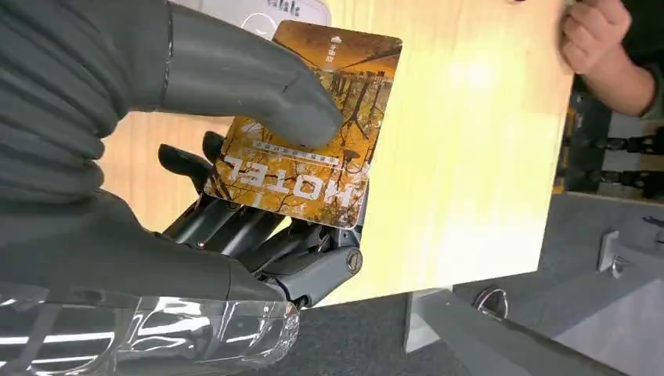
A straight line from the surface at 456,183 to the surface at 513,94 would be 14.5 cm long.
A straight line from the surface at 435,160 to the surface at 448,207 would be 5.7 cm long.
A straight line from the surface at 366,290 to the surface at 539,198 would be 31.7 cm long.
